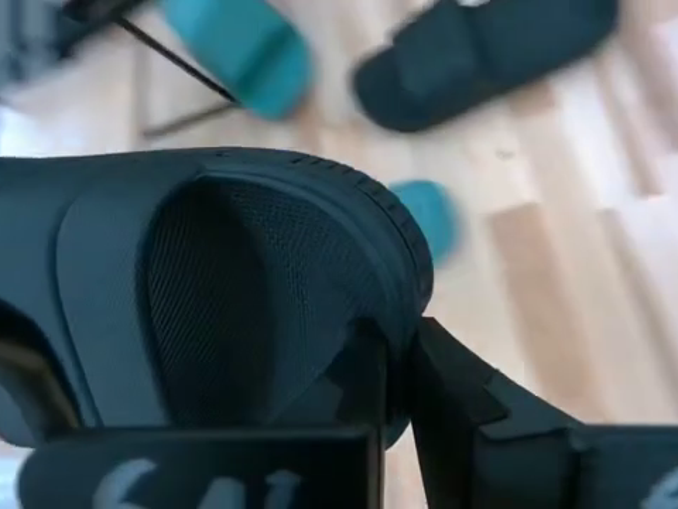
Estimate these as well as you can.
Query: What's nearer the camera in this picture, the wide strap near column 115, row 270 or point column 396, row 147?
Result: the wide strap near column 115, row 270
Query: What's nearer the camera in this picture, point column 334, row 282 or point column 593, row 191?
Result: point column 334, row 282
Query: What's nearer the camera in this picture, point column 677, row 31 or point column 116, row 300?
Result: point column 116, row 300
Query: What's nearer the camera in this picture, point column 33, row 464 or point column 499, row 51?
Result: point column 33, row 464
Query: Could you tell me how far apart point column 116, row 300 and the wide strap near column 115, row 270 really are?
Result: approx. 0.007 metres
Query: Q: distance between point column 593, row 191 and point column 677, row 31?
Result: approx. 0.148 metres
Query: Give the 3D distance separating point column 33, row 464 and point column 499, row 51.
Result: approx. 0.441 metres
